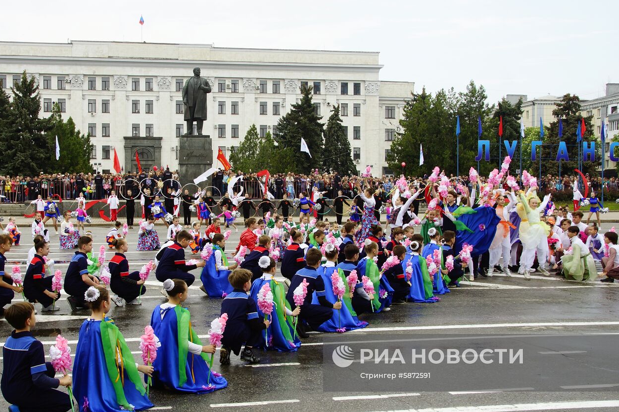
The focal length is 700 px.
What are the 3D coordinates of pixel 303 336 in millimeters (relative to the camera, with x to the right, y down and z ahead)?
(-93, 1904, 10258)

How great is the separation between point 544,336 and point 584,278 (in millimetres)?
6517

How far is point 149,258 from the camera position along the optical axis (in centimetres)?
1994

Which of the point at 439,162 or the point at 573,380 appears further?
the point at 439,162

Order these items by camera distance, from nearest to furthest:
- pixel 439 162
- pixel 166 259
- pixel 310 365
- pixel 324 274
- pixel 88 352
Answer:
1. pixel 88 352
2. pixel 310 365
3. pixel 324 274
4. pixel 166 259
5. pixel 439 162

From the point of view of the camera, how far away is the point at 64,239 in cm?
2280

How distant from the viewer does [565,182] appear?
164ft

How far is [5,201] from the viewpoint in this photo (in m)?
38.7

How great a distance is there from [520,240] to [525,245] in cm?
36

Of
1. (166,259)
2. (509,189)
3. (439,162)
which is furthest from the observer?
(439,162)

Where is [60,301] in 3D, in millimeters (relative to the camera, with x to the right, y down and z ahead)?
(-4688, 1805, 13334)

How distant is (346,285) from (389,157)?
52.9 metres

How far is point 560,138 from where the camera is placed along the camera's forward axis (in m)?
58.0

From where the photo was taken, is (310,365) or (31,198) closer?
(310,365)

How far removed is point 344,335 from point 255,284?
183 cm

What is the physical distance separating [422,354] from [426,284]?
4315 millimetres

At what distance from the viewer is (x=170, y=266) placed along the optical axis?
41.5 feet

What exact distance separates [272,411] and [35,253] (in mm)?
6702

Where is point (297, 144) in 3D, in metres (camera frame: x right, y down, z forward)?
(-1.32, -6.87, 78.61)

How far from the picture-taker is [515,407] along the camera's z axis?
7189 mm

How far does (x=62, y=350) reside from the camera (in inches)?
265

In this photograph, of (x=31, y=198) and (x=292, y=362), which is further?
(x=31, y=198)

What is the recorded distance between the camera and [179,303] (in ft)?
25.8
